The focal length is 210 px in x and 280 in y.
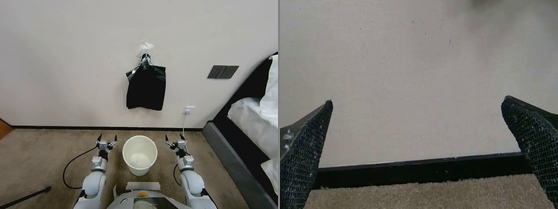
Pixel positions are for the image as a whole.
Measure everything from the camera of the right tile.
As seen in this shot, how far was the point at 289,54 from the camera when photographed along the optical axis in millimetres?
425

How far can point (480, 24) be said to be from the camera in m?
0.433

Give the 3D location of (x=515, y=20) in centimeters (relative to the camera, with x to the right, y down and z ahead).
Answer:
(19.3, -12.8, 43.4)

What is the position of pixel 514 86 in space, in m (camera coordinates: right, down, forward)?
(0.213, -0.031, 0.492)

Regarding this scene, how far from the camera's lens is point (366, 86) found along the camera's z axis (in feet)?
1.535

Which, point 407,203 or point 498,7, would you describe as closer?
point 498,7

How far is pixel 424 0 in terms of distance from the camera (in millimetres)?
407

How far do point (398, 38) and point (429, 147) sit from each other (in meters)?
0.226

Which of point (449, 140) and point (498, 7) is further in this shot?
point (449, 140)

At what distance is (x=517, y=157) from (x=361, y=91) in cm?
40.8

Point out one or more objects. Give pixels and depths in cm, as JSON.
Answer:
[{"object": "black baseboard", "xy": [401, 169], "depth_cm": 56.1}]

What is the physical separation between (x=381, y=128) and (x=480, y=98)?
237 millimetres

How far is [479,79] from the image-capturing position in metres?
0.480

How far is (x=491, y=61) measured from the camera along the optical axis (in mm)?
465

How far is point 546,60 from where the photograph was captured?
0.471 metres

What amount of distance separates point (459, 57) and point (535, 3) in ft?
0.533

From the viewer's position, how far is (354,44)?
16.93 inches
